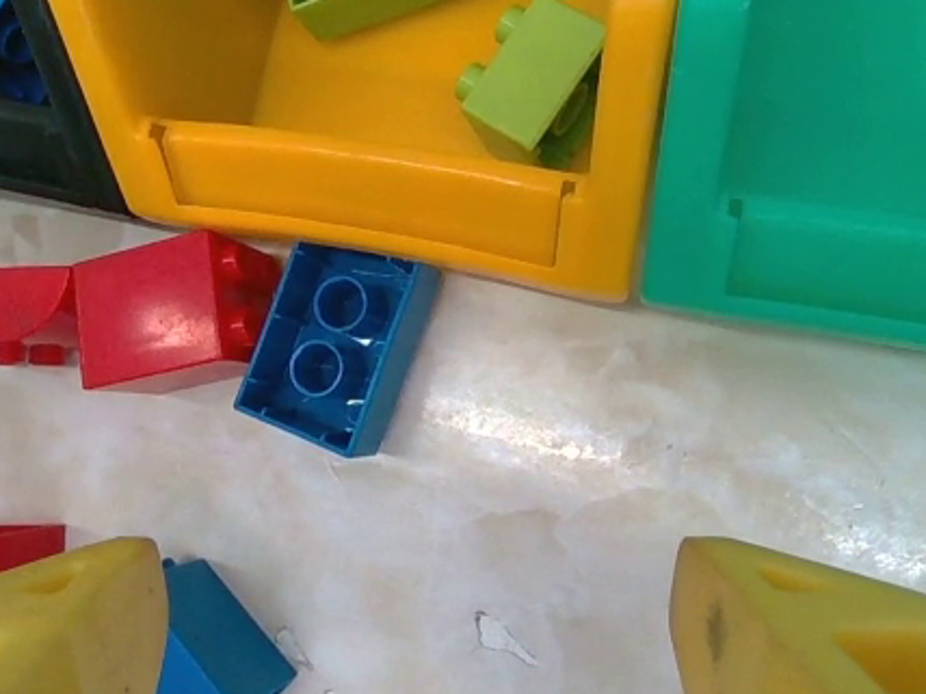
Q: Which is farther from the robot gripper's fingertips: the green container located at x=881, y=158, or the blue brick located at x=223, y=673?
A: The green container.
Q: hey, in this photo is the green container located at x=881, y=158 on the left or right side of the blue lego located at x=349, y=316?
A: Right.
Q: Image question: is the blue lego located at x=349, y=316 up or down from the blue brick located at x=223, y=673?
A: Up.
